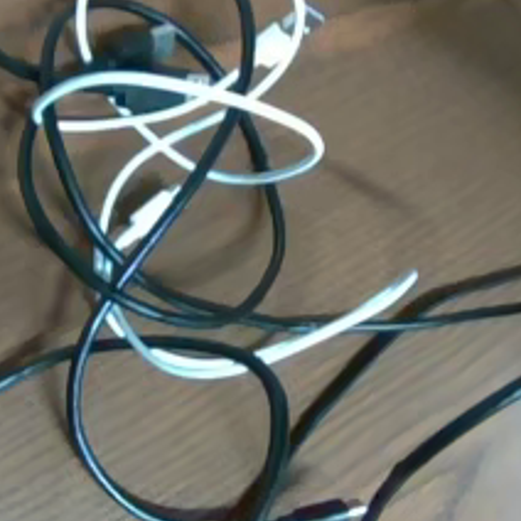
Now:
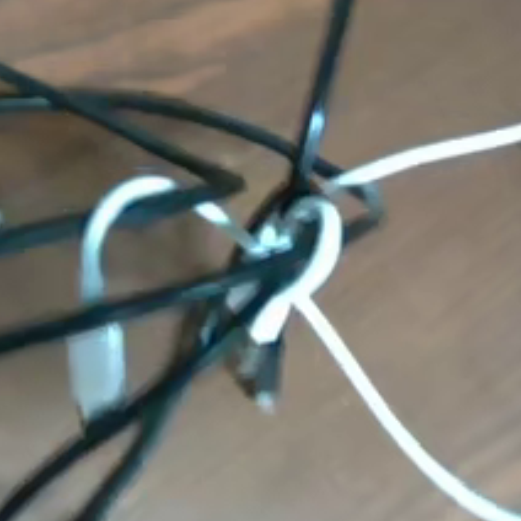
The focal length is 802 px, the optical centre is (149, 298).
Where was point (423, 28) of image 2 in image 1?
[404, 80]
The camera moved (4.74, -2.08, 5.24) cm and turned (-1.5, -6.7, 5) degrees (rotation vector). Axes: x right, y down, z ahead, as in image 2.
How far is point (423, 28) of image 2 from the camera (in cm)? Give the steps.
Same point in image 1: (404, 80)
Lens distortion: small
Corrected for the turn = (404, 80) rotated by (1.5, 6.7, -5) degrees = (492, 20)
Disparity in x = 492 - 423 = 69 px
Pixels from centre = 492 - 149 = 343 px
Depth = (focal length * move right - pixels from centre * move ahead) / disparity = (802 * 4.74 - 343 * 5.24) / 69 = (3801.48 - 1797.32) / 69 = 2004.16 / 69 = 29.0 cm
